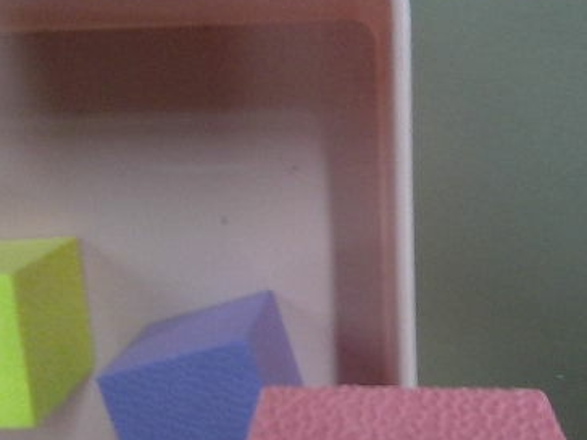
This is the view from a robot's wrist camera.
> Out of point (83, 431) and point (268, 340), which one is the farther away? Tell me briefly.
point (83, 431)
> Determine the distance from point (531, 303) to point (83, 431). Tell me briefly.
roughly 0.215 m
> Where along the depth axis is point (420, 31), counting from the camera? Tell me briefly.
About 0.307 m from the camera.
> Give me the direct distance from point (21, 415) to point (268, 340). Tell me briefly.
0.098 m
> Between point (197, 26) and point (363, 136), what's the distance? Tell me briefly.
The distance is about 0.085 m.
